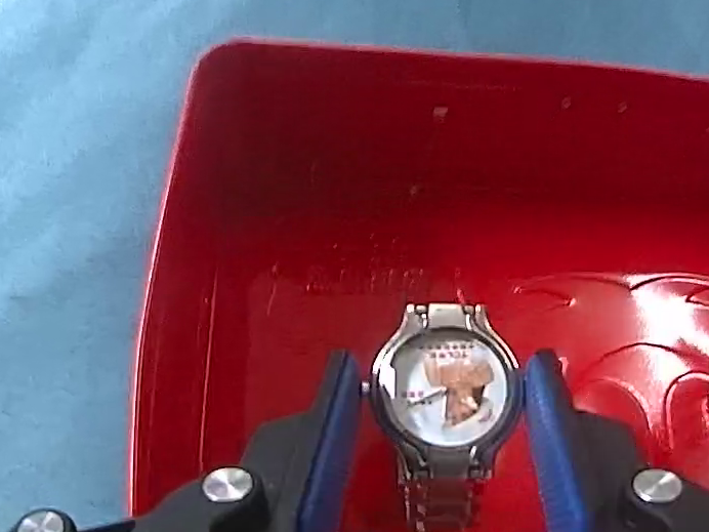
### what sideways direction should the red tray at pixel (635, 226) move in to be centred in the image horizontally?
Left

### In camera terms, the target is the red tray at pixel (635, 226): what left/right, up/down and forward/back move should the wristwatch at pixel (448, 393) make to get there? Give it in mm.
Right: 75mm, up: 30mm, forward: 127mm

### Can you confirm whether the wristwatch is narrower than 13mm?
No

